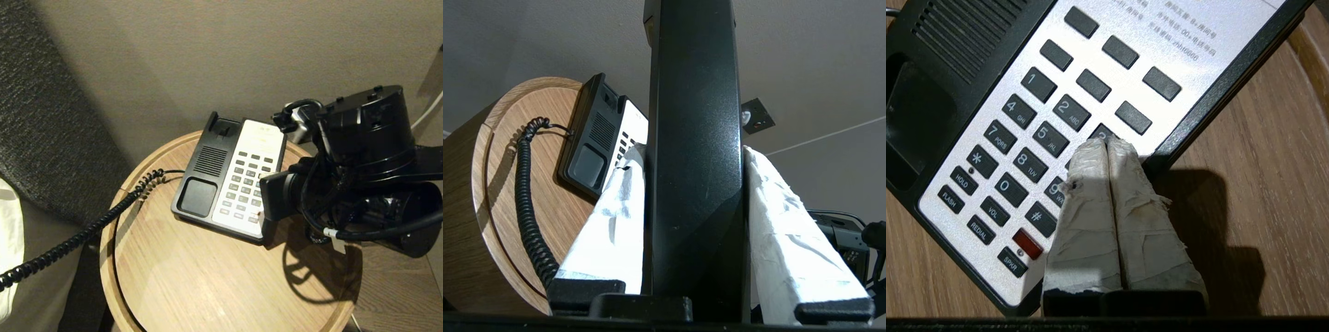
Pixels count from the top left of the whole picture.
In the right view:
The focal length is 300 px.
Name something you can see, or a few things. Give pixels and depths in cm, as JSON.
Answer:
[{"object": "keys", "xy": [1043, 137], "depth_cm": 13.4}]

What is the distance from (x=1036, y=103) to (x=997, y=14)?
0.047 m

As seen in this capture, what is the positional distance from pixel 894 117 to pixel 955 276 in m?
0.101

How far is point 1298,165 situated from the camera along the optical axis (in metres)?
0.154

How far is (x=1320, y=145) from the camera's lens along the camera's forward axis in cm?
15.3

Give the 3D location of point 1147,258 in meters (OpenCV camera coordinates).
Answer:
(0.010, 0.023, 0.075)

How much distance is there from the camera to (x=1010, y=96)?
0.136 metres

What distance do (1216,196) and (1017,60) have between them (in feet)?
0.393

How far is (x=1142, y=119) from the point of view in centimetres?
12.7

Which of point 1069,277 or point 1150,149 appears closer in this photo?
point 1069,277

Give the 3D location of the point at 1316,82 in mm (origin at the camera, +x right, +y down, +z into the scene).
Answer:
(102, -41, 154)

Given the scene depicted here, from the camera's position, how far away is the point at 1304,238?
15.2 cm

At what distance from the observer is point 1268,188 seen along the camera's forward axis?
0.509 ft

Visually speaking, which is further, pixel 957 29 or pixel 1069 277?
pixel 957 29

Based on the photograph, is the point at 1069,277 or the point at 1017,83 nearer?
the point at 1069,277

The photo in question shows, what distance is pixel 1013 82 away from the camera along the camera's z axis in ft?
0.446

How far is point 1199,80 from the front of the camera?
0.404 feet

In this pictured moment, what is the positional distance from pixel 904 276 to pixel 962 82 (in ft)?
0.434
